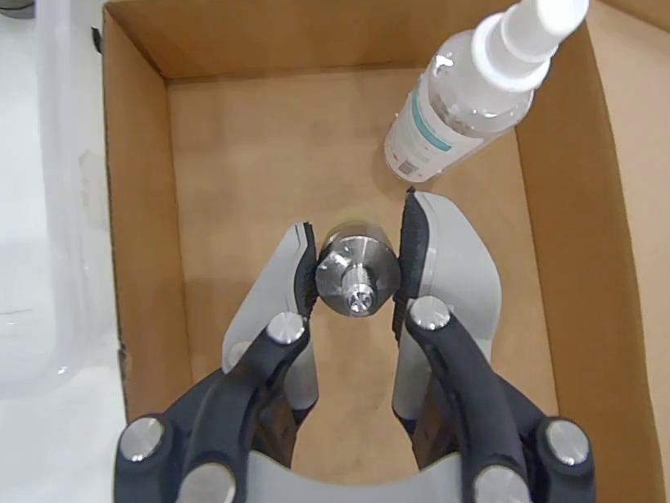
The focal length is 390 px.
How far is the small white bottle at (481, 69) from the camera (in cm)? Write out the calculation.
Actual span ≈ 3.7 cm
Opposite edges: (458, 33), (517, 122)
Span in pixels = √((517 − 458)² + (122 − 33)²) = 107 px
Depth = focal length × actual span / span in pixels = 390 × 3.7 / 107 = 13.5 cm
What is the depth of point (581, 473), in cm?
6.6
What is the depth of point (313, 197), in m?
0.225
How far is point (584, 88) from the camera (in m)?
0.190
